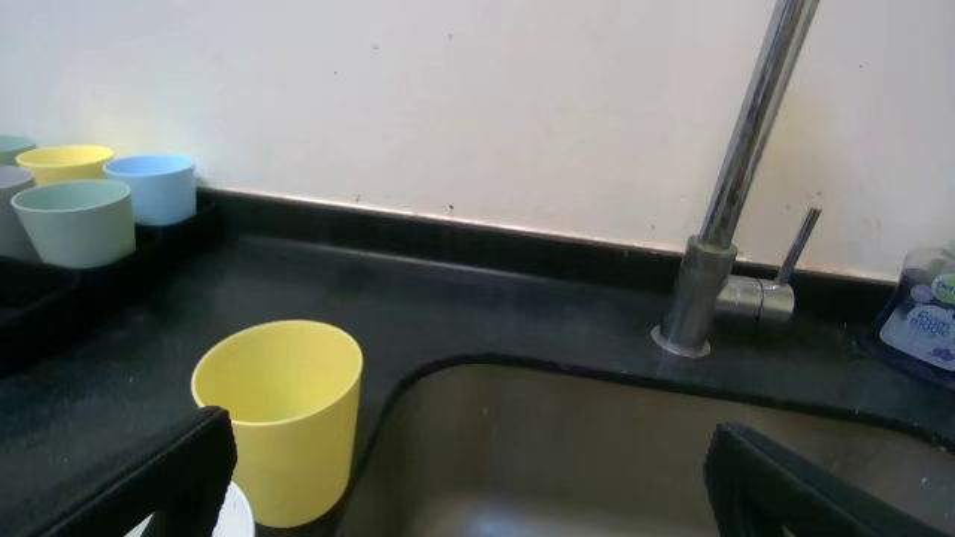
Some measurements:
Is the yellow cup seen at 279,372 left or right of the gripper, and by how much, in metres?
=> 0.11 metres to the left.
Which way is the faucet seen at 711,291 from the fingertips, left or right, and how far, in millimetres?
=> 177 millimetres to the right.
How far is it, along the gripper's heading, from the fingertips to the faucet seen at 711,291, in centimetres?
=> Approximately 26 centimetres.
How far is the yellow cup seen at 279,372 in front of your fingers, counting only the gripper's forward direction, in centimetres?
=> Approximately 13 centimetres.
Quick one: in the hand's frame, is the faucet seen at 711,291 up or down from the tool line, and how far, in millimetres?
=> 117 millimetres down.
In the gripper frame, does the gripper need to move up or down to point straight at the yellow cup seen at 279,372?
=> Down.
